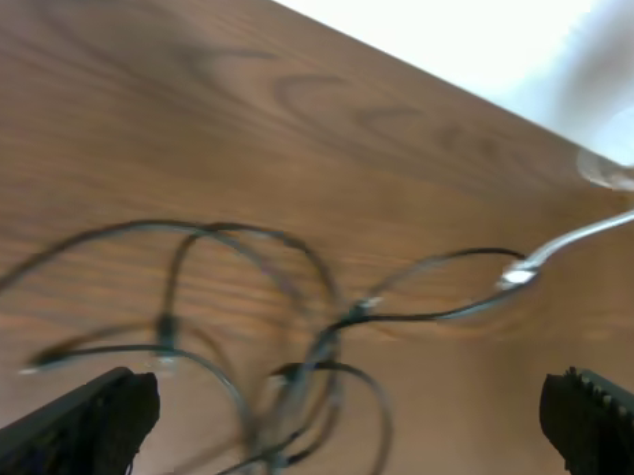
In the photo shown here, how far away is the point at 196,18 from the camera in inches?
16.69

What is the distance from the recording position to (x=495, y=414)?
1.712 feet

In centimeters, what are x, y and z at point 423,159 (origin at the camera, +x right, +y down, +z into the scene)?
(13.4, -9.8, 54.9)

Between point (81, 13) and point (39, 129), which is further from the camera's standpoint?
point (81, 13)

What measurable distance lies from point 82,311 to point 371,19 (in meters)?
0.415

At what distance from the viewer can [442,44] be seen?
1.767 feet

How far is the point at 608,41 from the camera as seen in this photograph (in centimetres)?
51.9

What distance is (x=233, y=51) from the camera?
1.433 ft

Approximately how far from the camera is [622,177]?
861 mm

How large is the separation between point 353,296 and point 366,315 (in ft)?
0.079

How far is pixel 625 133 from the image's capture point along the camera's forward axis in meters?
0.741

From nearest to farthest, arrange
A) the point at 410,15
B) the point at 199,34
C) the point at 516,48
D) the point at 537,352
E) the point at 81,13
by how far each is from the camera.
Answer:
the point at 81,13, the point at 199,34, the point at 410,15, the point at 516,48, the point at 537,352

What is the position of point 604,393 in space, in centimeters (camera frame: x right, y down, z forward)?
(5.1, 2.8, 7.4)

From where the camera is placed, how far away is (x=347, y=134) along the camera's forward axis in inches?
19.34

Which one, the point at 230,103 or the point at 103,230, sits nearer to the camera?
the point at 103,230

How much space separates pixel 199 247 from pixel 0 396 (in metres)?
0.161

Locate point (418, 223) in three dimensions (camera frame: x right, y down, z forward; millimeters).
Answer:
(121, -16, 521)

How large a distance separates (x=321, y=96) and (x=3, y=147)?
0.944 ft

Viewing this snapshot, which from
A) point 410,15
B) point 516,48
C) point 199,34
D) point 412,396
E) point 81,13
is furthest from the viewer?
point 516,48

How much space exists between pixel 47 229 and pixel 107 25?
17.8 centimetres

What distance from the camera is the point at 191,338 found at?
0.361m

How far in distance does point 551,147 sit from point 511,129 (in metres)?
0.111
